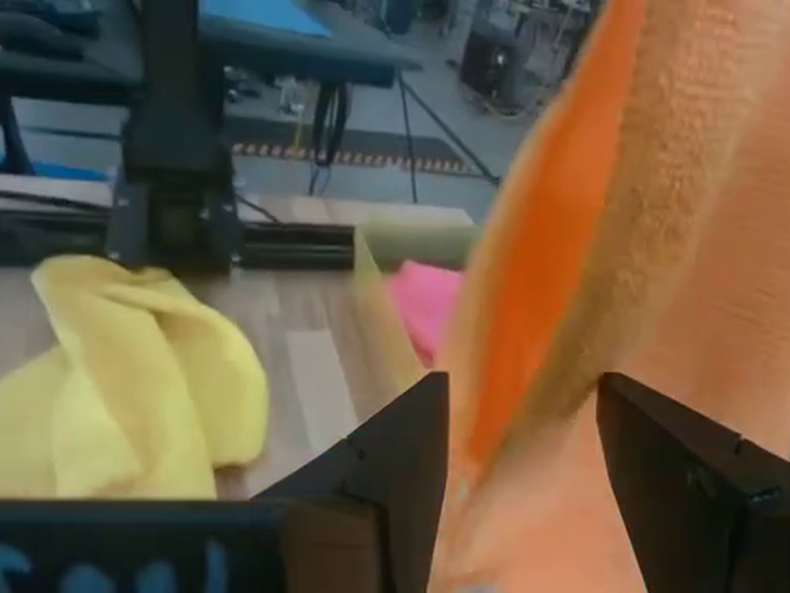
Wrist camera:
offset from gripper axis to the cloth at 134,409: 26 centimeters to the left, 15 centimeters down.
fingers to the cloth at 134,409 forward along the approach axis: 23 centimeters.
